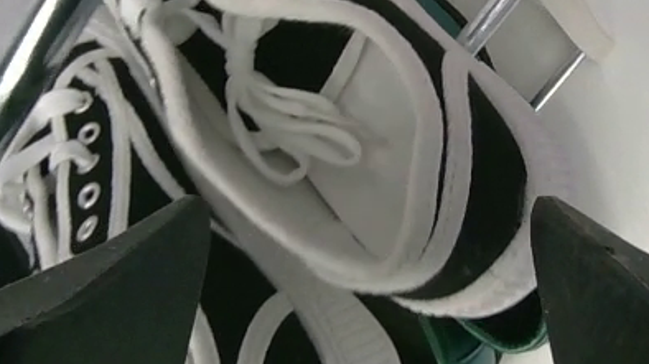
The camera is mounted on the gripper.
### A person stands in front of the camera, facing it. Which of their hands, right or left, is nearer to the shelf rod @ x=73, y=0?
Right.

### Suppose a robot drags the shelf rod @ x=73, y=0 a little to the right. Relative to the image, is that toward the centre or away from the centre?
Toward the centre.

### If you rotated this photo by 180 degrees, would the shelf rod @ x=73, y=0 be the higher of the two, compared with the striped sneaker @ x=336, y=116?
No.

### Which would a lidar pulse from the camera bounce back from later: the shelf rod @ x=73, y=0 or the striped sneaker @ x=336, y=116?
The striped sneaker.

